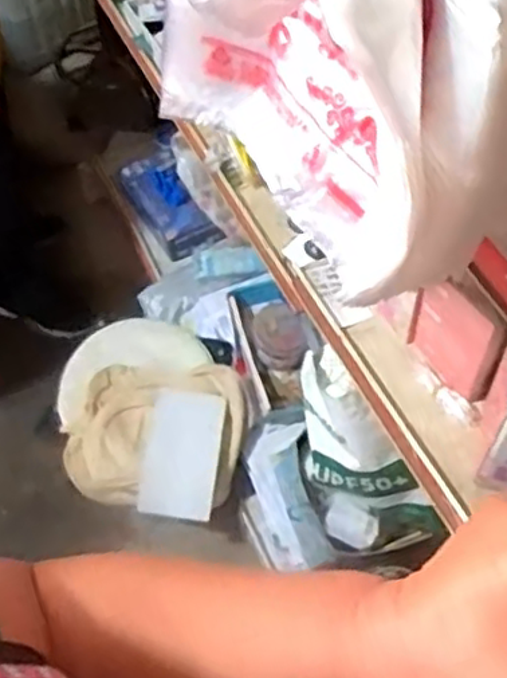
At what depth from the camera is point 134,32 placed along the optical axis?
1.222 m

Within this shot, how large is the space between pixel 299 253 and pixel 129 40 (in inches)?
20.50

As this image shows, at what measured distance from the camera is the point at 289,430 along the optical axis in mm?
1314

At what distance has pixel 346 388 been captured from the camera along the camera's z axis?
99.2 centimetres

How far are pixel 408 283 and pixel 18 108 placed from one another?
1.960 meters

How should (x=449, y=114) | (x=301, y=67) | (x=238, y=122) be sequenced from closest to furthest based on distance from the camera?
(x=449, y=114)
(x=301, y=67)
(x=238, y=122)

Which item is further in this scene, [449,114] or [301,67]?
[301,67]

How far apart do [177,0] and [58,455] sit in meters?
0.965

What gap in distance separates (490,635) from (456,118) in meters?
0.207

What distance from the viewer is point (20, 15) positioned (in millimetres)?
2044

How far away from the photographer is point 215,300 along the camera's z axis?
149.8 cm

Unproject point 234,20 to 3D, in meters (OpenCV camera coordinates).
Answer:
(-0.009, -0.162, 0.389)

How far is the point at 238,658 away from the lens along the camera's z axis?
0.309 meters

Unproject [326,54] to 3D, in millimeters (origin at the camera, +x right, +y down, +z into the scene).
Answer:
(40, -152, 403)

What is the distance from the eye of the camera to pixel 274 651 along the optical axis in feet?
0.996

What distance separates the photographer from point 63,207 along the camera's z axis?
6.308 feet

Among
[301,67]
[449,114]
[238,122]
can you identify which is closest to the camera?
[449,114]

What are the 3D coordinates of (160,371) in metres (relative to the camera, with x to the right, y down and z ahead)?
(-0.154, 0.050, 1.348)

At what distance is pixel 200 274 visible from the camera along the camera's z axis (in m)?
1.541

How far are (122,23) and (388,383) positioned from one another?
2.663 feet

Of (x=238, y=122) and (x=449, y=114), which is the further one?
(x=238, y=122)

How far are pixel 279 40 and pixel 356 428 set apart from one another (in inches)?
25.35
